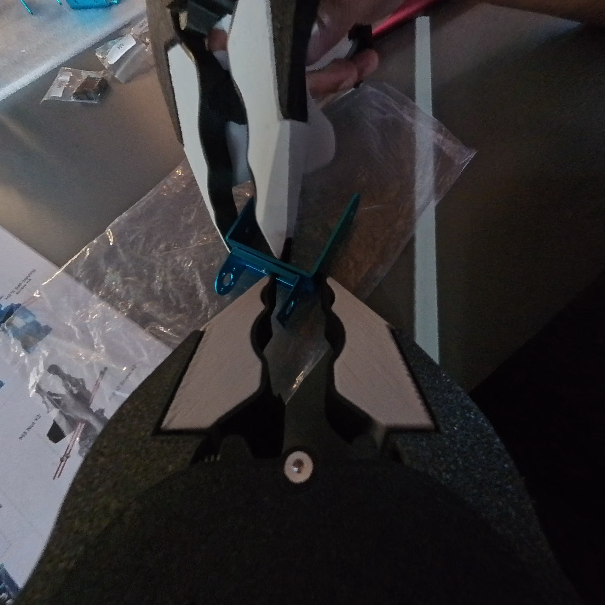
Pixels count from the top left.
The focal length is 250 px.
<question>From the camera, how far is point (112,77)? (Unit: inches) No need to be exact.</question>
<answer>9 inches, roughly.</answer>
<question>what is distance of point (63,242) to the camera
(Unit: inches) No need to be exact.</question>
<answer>Approximately 7 inches.</answer>
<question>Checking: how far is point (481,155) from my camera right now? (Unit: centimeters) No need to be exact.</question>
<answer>18 centimeters or so.</answer>
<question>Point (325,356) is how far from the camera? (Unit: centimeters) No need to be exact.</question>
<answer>That's 14 centimeters.</answer>
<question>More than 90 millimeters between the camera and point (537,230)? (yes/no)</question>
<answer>yes</answer>
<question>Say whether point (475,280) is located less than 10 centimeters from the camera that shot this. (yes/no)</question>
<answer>no</answer>
